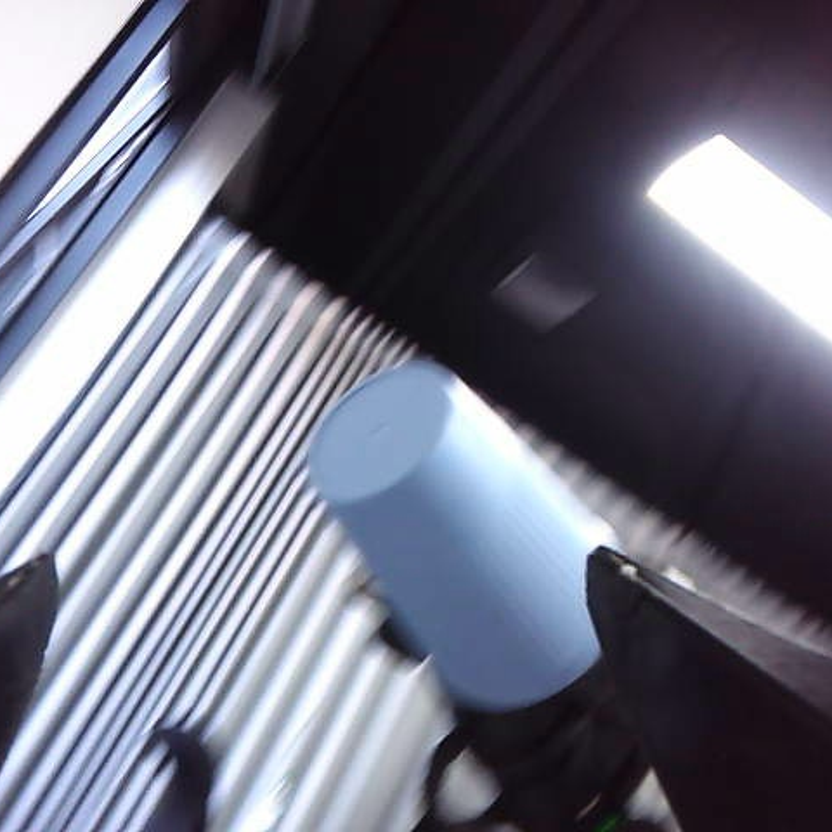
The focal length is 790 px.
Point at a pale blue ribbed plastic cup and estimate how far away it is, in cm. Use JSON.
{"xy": [474, 538], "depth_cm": 23.3}
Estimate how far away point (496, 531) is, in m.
0.23
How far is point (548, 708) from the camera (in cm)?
27.7
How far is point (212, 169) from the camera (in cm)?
300.1
